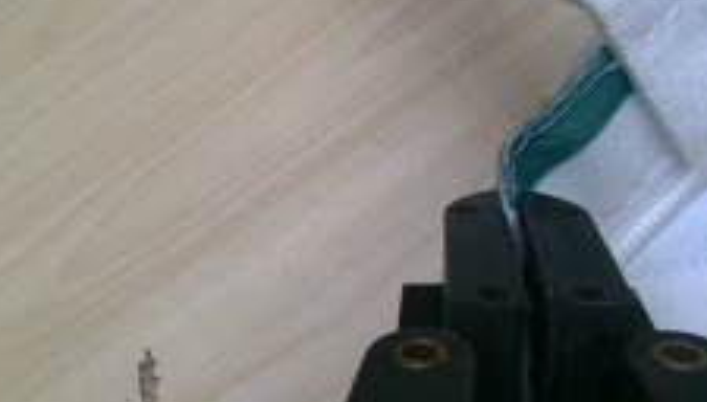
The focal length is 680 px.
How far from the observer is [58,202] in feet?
0.68

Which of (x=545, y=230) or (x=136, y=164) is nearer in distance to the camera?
(x=545, y=230)

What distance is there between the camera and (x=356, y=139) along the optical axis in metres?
0.18

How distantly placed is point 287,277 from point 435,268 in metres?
0.04

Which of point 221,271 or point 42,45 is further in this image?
point 42,45

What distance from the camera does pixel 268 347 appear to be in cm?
17.5

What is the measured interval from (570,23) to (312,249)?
0.287 feet

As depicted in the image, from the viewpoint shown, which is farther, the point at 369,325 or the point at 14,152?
the point at 14,152

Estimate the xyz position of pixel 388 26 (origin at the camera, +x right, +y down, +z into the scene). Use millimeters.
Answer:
(10, -47, 188)

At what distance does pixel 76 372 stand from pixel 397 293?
0.292ft

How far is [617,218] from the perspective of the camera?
4.22 inches

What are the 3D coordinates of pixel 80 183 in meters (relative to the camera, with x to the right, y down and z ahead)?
(-0.075, -0.004, 0.207)

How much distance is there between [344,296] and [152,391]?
0.06 meters

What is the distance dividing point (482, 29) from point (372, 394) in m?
0.13

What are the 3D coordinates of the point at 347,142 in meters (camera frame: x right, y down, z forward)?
(-0.001, -0.015, 0.183)

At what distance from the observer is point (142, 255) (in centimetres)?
19.4

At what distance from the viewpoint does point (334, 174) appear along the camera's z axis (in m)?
0.18

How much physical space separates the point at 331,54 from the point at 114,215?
74 millimetres

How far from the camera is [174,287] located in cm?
18.8

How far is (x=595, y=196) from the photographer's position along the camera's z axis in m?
0.11

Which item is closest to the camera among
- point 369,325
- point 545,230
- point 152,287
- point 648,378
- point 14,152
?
point 648,378

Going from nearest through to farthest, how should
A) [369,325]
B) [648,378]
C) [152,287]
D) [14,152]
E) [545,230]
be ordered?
[648,378] < [545,230] < [369,325] < [152,287] < [14,152]

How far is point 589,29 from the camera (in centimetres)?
16.9
